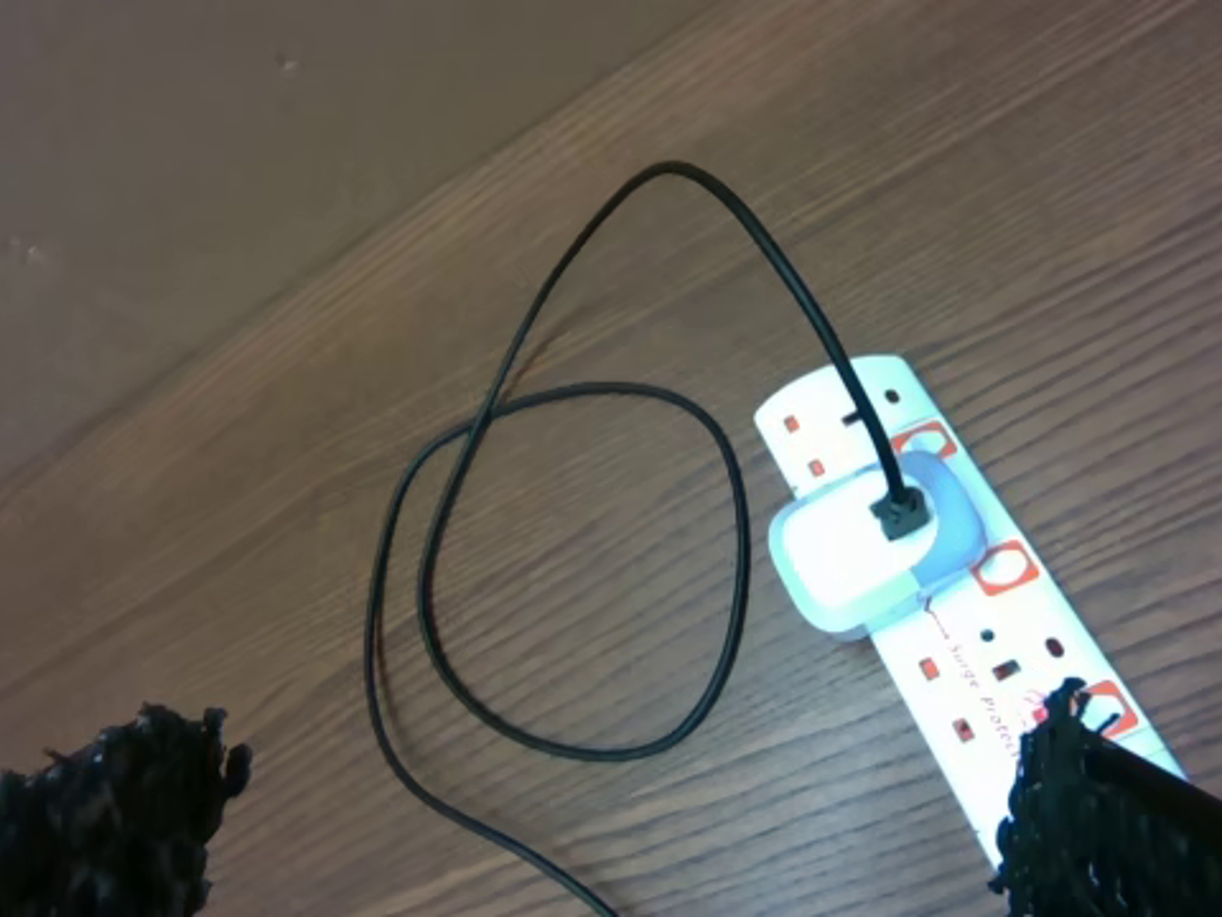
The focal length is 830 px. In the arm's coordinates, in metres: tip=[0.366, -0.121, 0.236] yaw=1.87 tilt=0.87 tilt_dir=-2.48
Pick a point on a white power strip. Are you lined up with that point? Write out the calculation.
White power strip: at (978, 635)
Spot straight below the gripper: (879, 771)
Error right in the image: about 0.041 m
Error up in the image: about 0.044 m
Image right, in the arm's axes = (cos(yaw), sin(yaw)) = (cos(1.87), sin(1.87)) = (-0.295, 0.956)
Image up, in the arm's axes = (-sin(yaw), cos(yaw)) = (-0.956, -0.295)
Move = error right * image right + error up * image up = 0.041 * (-0.295, 0.956) + 0.044 * (-0.956, -0.295) = (-0.054, 0.026) m
Target = tip + move = (0.366, -0.121) + (-0.054, 0.026) = (0.312, -0.095) m
Length of the move = sqrt((-0.054)^2 + 0.026^2) = 0.060 m
Lined up (within 0.02 m)? 0.060 >= 0.02, so no
